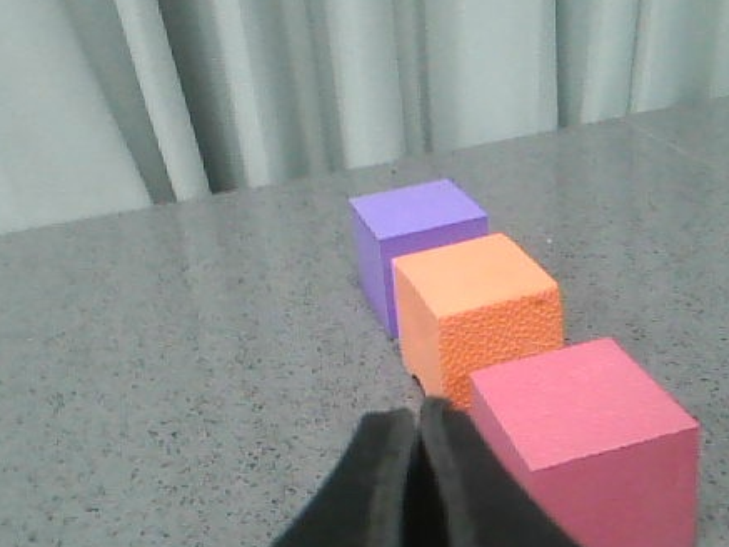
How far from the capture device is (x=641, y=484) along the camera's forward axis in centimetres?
27.0

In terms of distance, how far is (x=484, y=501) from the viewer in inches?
3.34

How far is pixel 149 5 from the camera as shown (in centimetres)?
60.0

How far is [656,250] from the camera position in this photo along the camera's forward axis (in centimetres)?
49.6

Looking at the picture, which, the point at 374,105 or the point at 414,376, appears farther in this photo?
the point at 374,105

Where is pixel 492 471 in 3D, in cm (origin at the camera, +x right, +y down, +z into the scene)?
(1.4, 2.2, 9.2)

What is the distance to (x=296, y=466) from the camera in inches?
14.32

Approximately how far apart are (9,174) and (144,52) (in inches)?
5.38

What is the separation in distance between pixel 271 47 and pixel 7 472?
0.383 m

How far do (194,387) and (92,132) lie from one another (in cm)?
28.4

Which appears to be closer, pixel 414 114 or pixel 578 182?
pixel 578 182

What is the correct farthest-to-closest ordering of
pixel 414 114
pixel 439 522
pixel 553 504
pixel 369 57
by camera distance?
pixel 414 114 → pixel 369 57 → pixel 553 504 → pixel 439 522

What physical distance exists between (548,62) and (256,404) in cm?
41.7

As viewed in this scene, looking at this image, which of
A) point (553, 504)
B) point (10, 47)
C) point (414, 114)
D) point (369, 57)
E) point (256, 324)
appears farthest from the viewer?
point (414, 114)

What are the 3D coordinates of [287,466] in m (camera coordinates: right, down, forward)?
(-0.034, 0.085, 0.364)

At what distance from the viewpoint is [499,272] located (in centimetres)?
37.1

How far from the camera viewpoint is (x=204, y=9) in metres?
0.628

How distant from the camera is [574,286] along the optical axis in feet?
1.543

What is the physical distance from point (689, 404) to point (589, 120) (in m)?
0.404

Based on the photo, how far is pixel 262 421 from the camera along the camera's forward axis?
1.300 ft

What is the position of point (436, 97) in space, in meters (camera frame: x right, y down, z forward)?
(0.062, -0.151, 0.703)

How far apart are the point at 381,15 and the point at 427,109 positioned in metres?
0.099

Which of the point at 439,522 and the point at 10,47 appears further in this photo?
the point at 10,47
